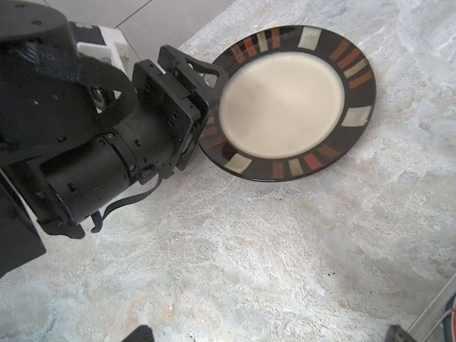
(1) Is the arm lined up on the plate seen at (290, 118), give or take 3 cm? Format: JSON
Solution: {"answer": false}
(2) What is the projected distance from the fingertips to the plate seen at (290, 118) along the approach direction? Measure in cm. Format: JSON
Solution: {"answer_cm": 24.4}
